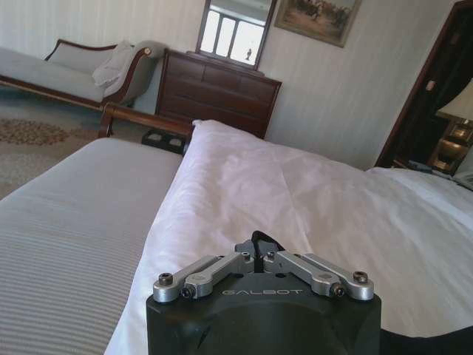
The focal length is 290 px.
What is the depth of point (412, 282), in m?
0.67
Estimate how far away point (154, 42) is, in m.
2.55
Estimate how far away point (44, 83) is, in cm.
255.8
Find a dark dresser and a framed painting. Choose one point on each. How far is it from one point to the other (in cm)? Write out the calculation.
Dark dresser: at (201, 88), depth ≈ 284.1 cm
Framed painting: at (324, 20), depth ≈ 303.8 cm
Difference across the image ≈ 148.3 cm
Depth difference = 303.8 - 284.1 = 19.7 cm
Straight-line distance = sqrt(difference across the image^2 + depth difference^2) = sqrt(148.3^2 + 19.7^2) = 149.6 cm
